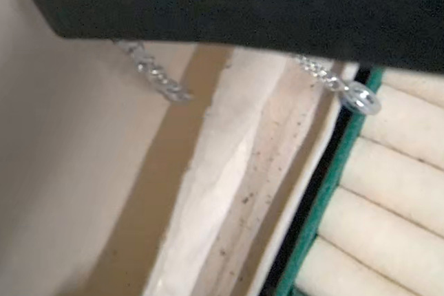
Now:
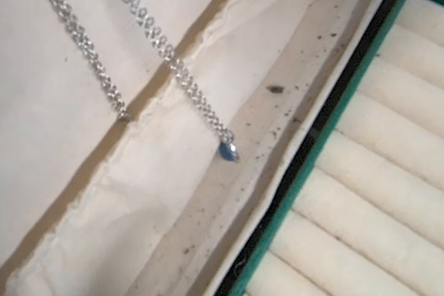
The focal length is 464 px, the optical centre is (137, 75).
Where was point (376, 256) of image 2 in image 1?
out of view
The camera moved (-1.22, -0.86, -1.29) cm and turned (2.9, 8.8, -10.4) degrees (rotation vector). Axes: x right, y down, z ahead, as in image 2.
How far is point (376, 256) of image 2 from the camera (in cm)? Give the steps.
In image 1: out of view, so can't triangulate
Depth ≈ 13.9 cm
